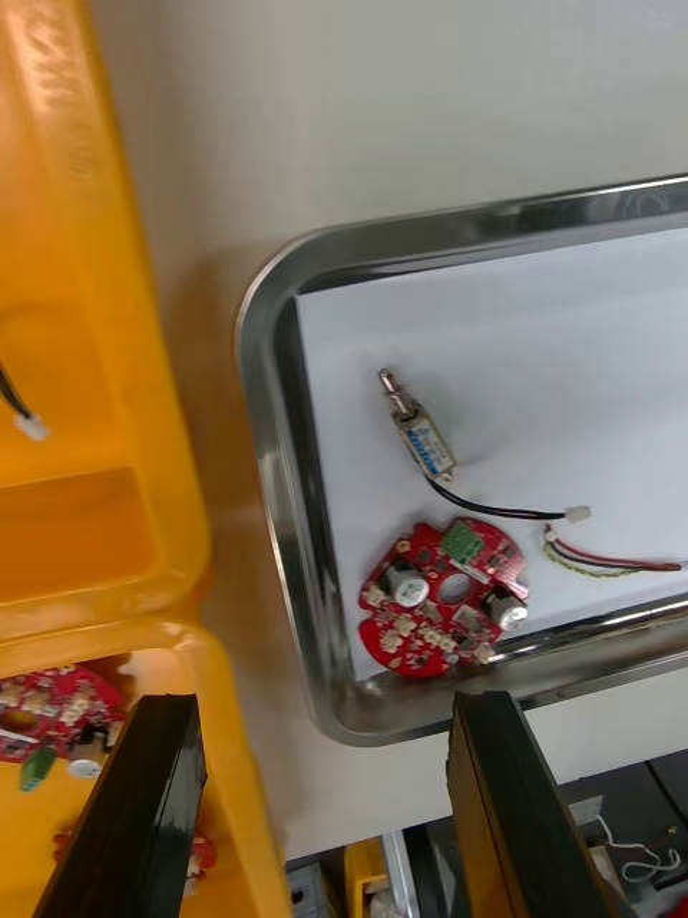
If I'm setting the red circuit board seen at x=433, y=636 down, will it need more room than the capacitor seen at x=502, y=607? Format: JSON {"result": "yes"}
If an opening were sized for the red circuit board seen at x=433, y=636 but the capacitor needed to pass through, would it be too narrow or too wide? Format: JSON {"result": "too wide"}
